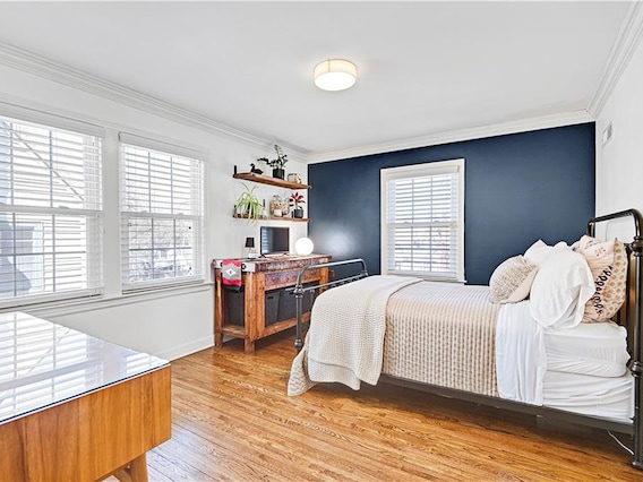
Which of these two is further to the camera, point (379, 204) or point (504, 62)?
point (379, 204)

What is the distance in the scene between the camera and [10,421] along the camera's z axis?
0.72 m

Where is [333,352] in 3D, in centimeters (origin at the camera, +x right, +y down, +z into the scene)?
(8, 83, 260)

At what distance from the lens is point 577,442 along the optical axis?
6.90 feet

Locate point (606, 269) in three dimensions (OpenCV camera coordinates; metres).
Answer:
(1.61, 0.16, 2.05)

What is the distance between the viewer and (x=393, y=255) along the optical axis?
469cm

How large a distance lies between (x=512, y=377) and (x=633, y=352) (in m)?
0.62

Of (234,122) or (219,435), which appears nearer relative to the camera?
(219,435)

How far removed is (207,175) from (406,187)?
249 cm

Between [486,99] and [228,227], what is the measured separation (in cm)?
291

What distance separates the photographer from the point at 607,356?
1929mm

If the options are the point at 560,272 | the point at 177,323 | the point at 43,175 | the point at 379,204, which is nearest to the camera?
the point at 560,272

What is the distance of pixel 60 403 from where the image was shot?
2.62 feet

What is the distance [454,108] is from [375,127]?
88 cm

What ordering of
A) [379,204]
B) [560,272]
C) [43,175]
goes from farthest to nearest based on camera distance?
1. [379,204]
2. [43,175]
3. [560,272]

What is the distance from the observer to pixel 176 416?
2.28m

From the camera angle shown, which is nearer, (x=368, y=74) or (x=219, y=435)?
(x=219, y=435)

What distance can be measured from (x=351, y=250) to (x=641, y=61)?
3454 millimetres

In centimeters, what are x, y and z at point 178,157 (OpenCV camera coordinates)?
(-145, -84, 347)

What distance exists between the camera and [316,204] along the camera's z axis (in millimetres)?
5314

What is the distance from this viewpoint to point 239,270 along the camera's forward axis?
3.58m

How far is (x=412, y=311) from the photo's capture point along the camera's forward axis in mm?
2434

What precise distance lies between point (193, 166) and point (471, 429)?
10.9 ft
